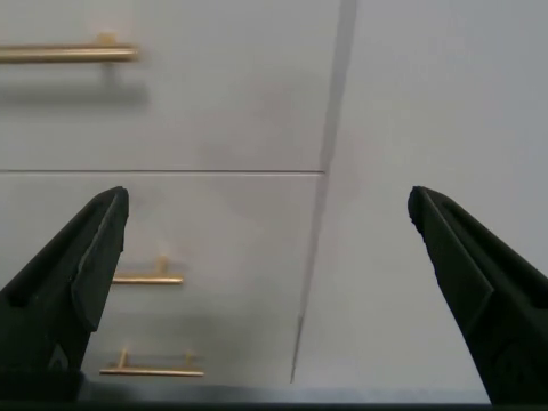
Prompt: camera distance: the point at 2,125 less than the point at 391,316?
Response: Yes

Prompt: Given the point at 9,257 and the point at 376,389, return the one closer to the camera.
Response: point at 9,257

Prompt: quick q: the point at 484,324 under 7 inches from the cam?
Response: Yes

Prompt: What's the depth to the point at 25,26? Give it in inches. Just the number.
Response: 9.5

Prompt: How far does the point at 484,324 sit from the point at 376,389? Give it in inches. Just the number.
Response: 28.3

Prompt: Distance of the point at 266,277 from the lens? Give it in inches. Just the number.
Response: 18.7

